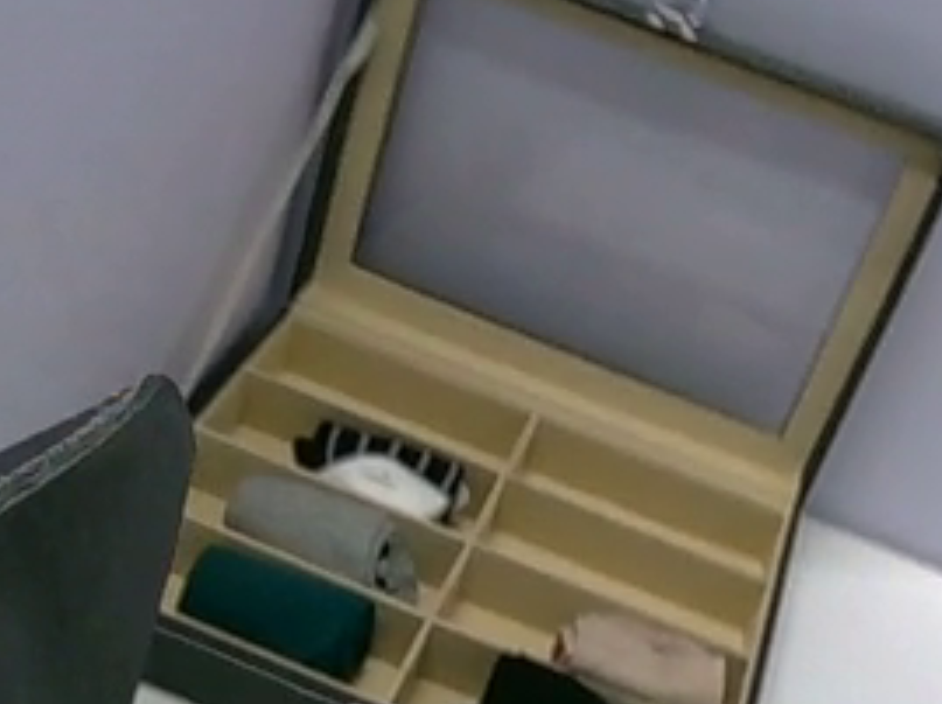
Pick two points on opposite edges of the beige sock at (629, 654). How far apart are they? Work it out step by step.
Real size ≈ 8.5 cm
Opposite edges: (564, 629), (723, 692)
Apparent size = √((723 − 564)² + (692 − 629)²) = 171 px
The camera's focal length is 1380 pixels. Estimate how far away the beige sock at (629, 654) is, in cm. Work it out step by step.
Depth = focal length × real size / apparent size = 1380 × 8.5 / 171 = 68.6 cm
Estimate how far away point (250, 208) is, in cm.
74.6
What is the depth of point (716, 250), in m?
0.811
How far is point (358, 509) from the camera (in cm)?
70.6
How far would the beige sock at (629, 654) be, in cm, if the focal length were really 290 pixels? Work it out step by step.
Depth = focal length × real size / apparent size = 290 × 8.5 / 171 = 14.4 cm
